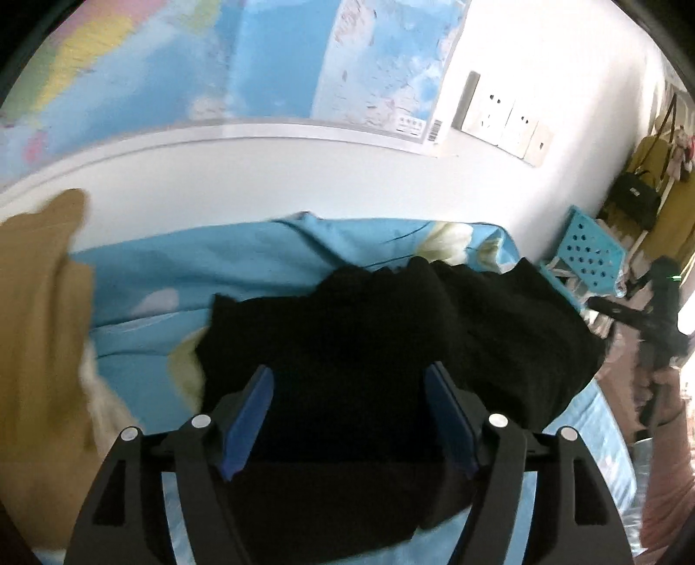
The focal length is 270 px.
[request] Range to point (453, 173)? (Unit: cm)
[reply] 30.5 centimetres
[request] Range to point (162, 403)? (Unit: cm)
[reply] 16.0 centimetres
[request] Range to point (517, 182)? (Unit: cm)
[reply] 36.3 centimetres
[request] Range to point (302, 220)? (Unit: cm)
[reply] 26.9 centimetres
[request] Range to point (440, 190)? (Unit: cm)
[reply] 32.2 centimetres
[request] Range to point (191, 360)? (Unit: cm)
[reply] 18.9 centimetres
